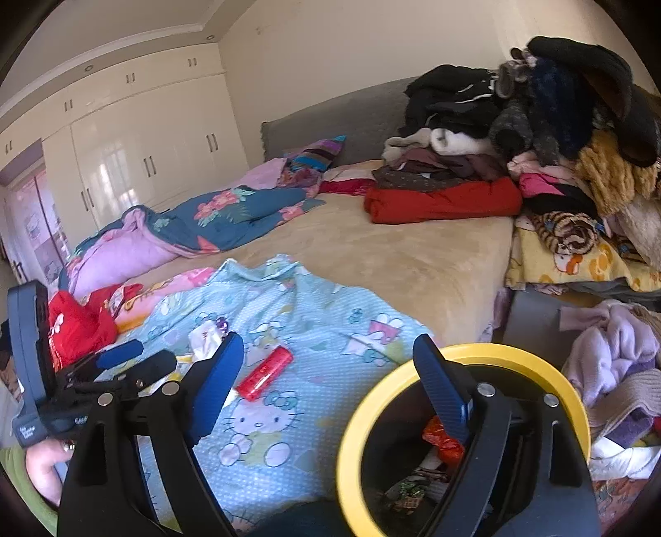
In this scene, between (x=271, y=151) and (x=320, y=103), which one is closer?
(x=320, y=103)

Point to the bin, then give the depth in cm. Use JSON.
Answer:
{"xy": [517, 355], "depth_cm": 23.6}

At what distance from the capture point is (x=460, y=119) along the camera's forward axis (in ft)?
2.20

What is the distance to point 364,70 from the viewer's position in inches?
54.83

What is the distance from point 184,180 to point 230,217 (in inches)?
83.26

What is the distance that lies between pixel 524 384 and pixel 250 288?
0.54 m

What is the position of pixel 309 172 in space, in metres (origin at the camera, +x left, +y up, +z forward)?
(0.107, 0.551, 1.345)

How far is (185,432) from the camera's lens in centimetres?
5.9

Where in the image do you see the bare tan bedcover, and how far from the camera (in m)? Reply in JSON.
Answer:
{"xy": [393, 256], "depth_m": 0.600}

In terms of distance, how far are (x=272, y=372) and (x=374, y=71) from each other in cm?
190.3

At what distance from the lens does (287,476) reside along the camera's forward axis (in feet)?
0.70

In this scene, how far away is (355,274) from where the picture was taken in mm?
566

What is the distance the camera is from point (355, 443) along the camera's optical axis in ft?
0.68

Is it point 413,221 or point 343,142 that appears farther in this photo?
point 343,142

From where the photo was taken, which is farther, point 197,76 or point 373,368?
point 197,76

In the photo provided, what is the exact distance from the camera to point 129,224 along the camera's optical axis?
1.07 meters

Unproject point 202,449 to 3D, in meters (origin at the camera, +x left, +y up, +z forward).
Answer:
(0.165, -0.233, 0.239)

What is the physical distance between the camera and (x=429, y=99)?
819 mm

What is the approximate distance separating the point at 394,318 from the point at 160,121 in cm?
313.1

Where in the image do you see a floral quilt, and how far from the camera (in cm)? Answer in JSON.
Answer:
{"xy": [223, 215], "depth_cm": 97.6}
